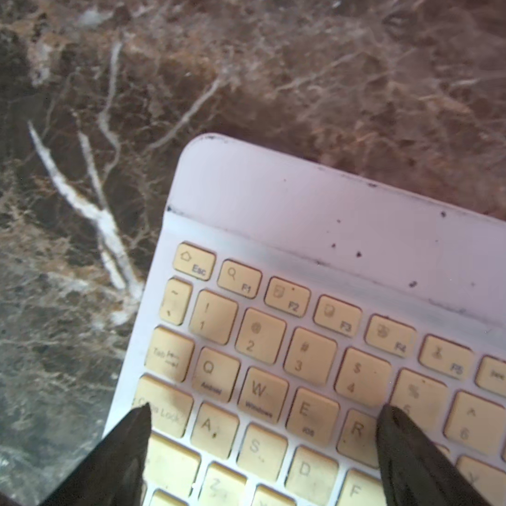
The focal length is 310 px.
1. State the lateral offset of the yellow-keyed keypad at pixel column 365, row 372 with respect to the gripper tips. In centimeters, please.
3.1 cm to the right or so.
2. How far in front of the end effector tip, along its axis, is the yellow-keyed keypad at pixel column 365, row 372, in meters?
0.005 m forward.
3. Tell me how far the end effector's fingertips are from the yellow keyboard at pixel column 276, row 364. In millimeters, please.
Estimated at 16 mm.
